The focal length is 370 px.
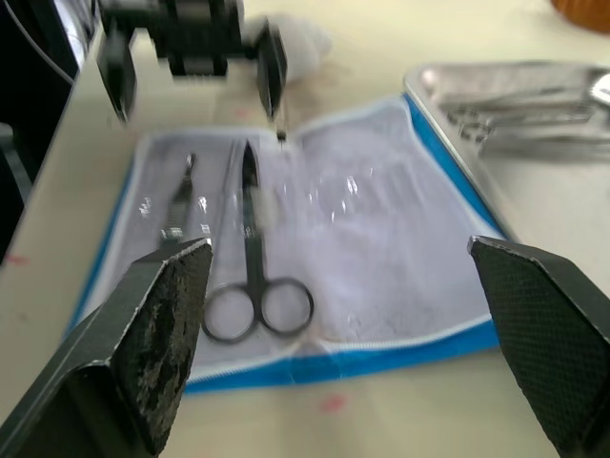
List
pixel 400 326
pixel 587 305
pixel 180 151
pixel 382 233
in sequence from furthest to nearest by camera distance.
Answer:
pixel 180 151, pixel 382 233, pixel 400 326, pixel 587 305

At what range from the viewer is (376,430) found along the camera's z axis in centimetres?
13.2

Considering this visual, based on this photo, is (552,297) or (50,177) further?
(50,177)

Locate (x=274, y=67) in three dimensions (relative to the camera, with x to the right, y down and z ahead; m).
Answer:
(-0.017, -0.091, 0.214)

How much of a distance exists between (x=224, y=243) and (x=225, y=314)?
3.9cm

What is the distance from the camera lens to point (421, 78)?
31.3 cm

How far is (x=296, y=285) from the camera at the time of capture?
0.561ft

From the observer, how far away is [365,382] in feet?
0.468

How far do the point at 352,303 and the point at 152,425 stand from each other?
113 millimetres

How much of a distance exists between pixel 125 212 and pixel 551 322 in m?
0.196

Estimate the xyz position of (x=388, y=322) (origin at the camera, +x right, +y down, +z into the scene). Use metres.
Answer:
(0.036, 0.041, 0.160)

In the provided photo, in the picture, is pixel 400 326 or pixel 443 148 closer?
pixel 400 326

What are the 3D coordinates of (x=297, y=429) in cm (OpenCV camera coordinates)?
(-0.2, 7.1, 13.1)

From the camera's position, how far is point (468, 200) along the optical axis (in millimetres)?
213

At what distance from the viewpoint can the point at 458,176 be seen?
0.747 feet

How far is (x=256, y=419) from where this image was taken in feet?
0.434

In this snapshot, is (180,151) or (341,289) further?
(180,151)

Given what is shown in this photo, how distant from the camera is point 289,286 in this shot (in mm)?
170

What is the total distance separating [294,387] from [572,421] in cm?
9.5

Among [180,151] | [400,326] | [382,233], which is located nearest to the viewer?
[400,326]

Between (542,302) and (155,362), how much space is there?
0.071 m

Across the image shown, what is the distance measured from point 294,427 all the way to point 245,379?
0.083 ft

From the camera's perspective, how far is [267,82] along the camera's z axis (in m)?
0.218
